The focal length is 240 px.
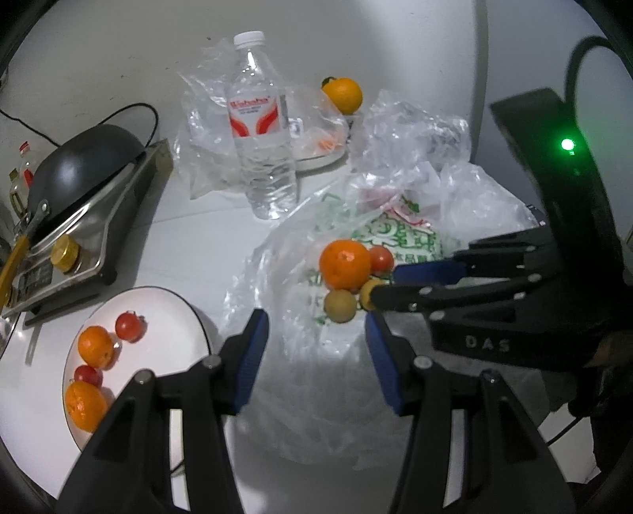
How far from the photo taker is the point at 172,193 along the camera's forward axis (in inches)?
15.45

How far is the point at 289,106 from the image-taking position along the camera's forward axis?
12.68 inches

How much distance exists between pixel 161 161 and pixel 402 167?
1.796 feet

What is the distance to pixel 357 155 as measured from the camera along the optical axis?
0.35 metres

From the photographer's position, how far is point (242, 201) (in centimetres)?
33.9

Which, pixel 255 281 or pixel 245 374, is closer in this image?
pixel 245 374

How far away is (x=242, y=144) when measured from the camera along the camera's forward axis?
0.758 ft

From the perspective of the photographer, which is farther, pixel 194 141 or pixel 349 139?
pixel 349 139

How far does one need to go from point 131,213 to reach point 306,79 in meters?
0.49

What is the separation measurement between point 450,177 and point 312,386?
27.0 cm

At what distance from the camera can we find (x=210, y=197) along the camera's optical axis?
0.36m

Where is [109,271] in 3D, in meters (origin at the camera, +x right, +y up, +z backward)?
(-0.262, -0.021, -0.226)

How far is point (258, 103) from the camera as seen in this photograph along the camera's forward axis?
200mm

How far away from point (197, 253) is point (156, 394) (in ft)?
0.74

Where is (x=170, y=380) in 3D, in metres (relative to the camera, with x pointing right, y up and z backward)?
(-0.051, -0.044, -0.066)

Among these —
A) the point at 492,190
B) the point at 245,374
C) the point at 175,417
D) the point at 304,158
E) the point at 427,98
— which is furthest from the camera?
the point at 427,98

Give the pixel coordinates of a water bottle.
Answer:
(259, 131)

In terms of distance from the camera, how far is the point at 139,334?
6.67 inches

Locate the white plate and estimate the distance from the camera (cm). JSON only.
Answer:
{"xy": [174, 336], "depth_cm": 17.4}
